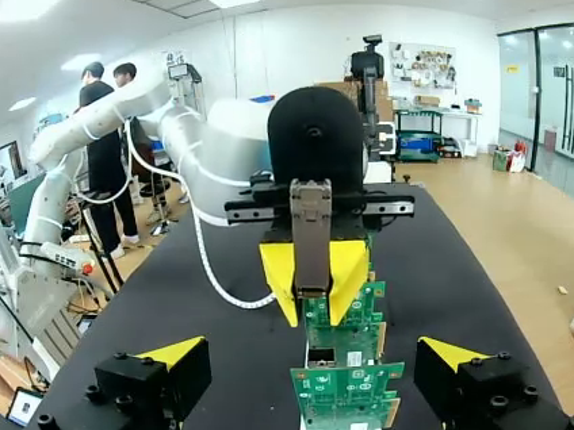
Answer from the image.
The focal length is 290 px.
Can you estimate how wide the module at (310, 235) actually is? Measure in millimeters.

About 13 millimeters.

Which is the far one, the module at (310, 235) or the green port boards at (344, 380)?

The green port boards.

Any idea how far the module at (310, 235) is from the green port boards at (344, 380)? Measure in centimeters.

About 9.8 centimeters.

